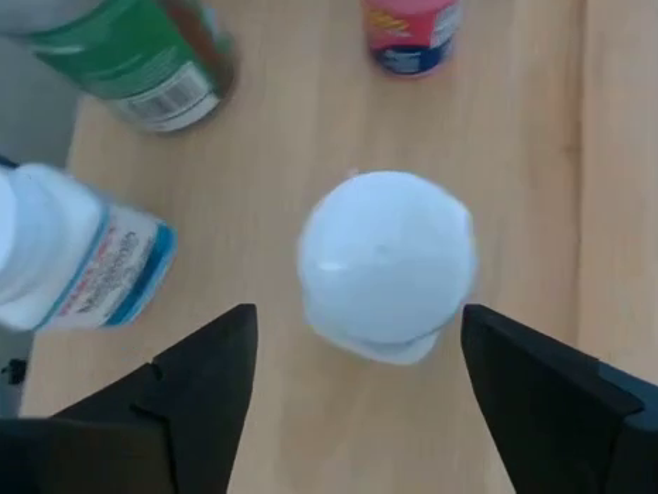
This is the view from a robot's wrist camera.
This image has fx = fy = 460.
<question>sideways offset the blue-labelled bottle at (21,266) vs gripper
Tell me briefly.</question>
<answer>Roughly 9.2 cm to the left.</answer>
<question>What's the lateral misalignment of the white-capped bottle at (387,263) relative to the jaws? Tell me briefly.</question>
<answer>Roughly 0.3 cm to the right.</answer>
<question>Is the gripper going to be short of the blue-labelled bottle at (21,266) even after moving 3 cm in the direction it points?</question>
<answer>Nope</answer>
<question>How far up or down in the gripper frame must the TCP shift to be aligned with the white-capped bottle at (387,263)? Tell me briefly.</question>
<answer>Roughly 1.9 cm up.</answer>
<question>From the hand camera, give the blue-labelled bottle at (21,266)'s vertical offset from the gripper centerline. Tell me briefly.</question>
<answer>0.7 cm up in the wrist view.</answer>
